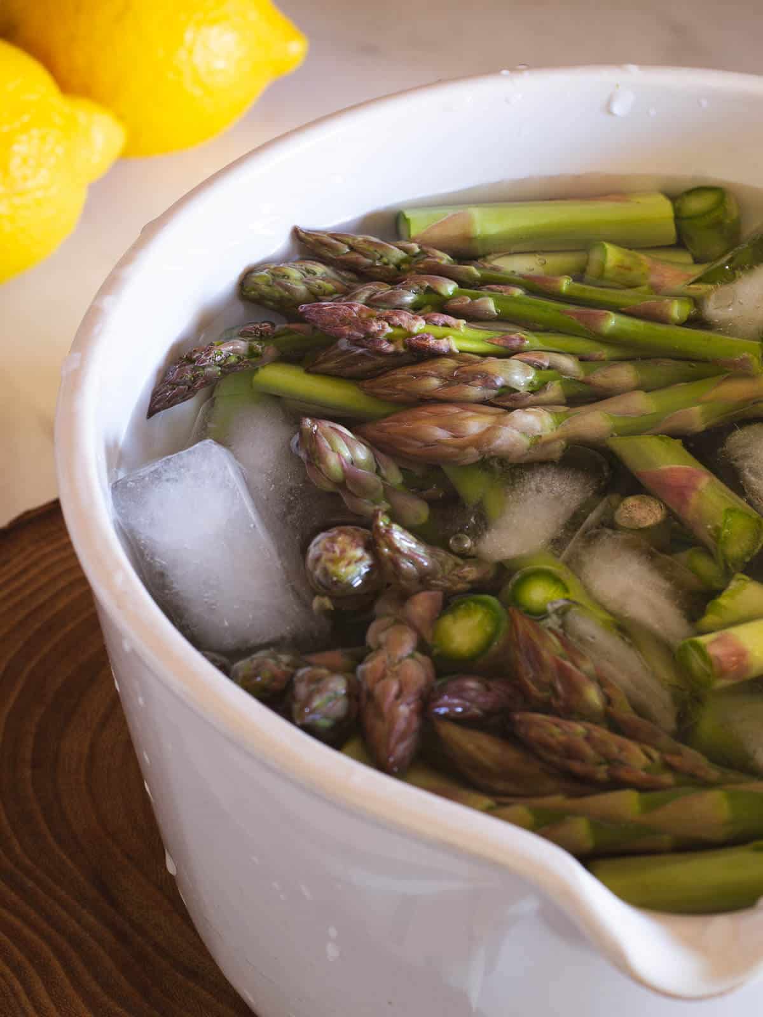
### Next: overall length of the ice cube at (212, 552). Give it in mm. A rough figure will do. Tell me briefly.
Best guess, 44 mm.

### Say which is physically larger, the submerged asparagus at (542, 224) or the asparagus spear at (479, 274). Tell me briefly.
Going with the asparagus spear.

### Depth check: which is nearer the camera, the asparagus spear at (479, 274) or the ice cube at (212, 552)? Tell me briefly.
Looks like the ice cube.

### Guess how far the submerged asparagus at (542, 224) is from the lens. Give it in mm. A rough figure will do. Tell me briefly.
About 359 mm.

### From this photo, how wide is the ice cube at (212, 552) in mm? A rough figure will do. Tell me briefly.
Around 25 mm, I'd say.

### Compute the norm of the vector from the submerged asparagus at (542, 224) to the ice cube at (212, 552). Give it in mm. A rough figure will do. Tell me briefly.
~115 mm

